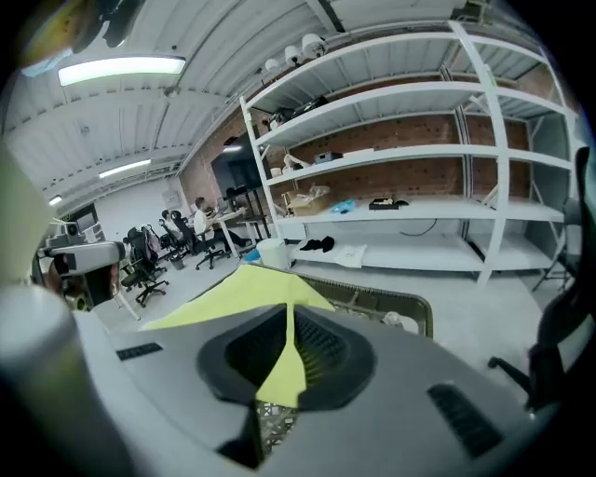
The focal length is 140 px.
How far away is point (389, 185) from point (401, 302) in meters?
1.48

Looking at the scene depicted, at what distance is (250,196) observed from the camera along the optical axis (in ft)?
7.66

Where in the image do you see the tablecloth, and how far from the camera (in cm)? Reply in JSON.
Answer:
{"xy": [243, 289], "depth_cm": 41.6}

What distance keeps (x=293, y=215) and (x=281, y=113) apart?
996mm

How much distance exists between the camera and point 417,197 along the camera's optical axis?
1.05 m

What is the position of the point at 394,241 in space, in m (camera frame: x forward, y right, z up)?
(1.229, 1.060, -0.037)

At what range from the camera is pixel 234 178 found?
1.88m

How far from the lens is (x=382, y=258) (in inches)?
42.33

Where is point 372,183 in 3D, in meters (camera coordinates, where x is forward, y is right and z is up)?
(1.354, 0.905, 0.605)

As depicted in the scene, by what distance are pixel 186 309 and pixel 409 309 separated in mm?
599

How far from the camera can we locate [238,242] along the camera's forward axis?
2680mm

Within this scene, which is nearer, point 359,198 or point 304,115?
point 304,115

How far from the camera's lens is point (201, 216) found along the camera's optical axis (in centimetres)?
203.7

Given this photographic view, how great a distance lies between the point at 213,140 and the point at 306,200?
268.0 cm

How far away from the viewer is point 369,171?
131.9cm

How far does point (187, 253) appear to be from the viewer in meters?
3.34

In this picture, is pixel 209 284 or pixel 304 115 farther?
pixel 209 284

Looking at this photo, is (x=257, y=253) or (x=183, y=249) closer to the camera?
(x=257, y=253)
